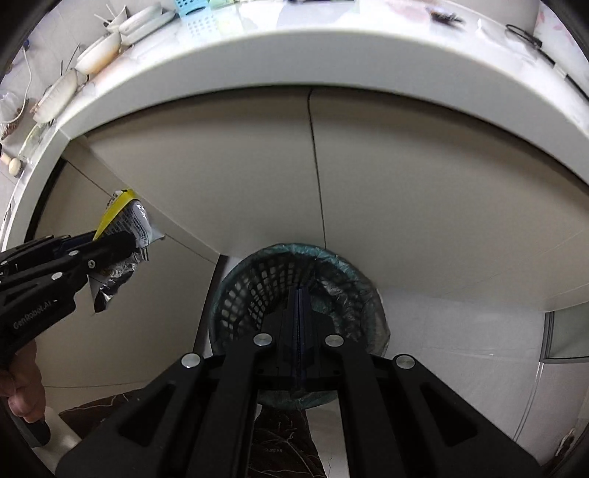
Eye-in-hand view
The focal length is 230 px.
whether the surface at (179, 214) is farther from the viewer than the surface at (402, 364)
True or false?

True

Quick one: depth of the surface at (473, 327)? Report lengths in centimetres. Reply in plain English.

The surface at (473, 327) sits 69.7 cm from the camera.

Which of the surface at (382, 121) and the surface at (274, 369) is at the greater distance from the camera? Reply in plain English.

Between the surface at (274, 369) and the surface at (382, 121), the one that lies farther from the camera is the surface at (382, 121).

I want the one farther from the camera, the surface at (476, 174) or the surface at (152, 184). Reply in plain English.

Ranking the surface at (476, 174) and the surface at (152, 184) by depth, the farther comes out as the surface at (152, 184).

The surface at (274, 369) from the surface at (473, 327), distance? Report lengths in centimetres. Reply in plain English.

From the surface at (274, 369) to the surface at (473, 327) it is 102.6 cm.

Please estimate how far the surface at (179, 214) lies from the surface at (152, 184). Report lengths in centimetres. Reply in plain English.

The distance of the surface at (179, 214) from the surface at (152, 184) is about 14.8 cm.

